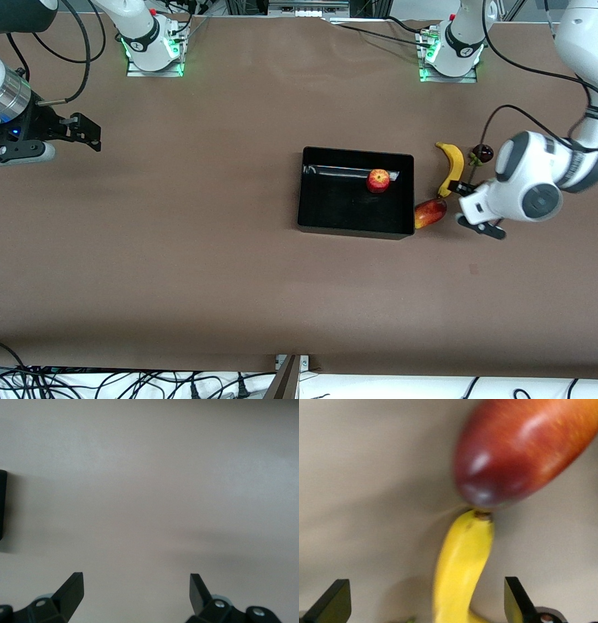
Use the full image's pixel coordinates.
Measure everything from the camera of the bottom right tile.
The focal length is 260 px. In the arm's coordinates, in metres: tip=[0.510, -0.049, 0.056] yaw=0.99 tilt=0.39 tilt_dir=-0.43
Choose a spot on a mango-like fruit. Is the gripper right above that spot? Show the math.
Mango-like fruit: pixel (534, 422)
Going straight down, the gripper lands at: (428, 520)
Error right in the image ≈ 0.061 m
Error up in the image ≈ 0.096 m
Image right, in the arm's axes = (cos(yaw), sin(yaw)) = (cos(0.99), sin(0.99)) = (0.549, 0.836)
Image up, in the arm's axes = (-sin(yaw), cos(yaw)) = (-0.836, 0.549)
Move = error right × image right + error up × image up = 0.061 × (0.549, 0.836) + 0.096 × (-0.836, 0.549) = (-0.047, 0.104) m
Goal = tip + move = (0.510, -0.049) + (-0.047, 0.104) = (0.463, 0.055) m
Distance to move = √((-0.047)² + 0.104²) = 0.114 m
Lined up (within 0.02 m)? 0.114 ≥ 0.02, so no
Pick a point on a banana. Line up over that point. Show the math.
Banana: pixel (461, 583)
Going straight down, the gripper lands at: (428, 520)
Error right in the image ≈ 0.025 m
Error up in the image ≈ -0.038 m
Image right, in the arm's axes = (cos(yaw), sin(yaw)) = (cos(0.99), sin(0.99)) = (0.549, 0.836)
Image up, in the arm's axes = (-sin(yaw), cos(yaw)) = (-0.836, 0.549)
Move = error right × image right + error up × image up = 0.025 × (0.549, 0.836) + (-0.038) × (-0.836, 0.549) = (0.045, 0.000) m
Goal = tip + move = (0.510, -0.049) + (0.045, 0.000) = (0.555, -0.049) m
Distance to move = √(0.045² + 0.000²) = 0.045 m
Lined up already (within 0.02 m)? 0.045 ≥ 0.02, so no
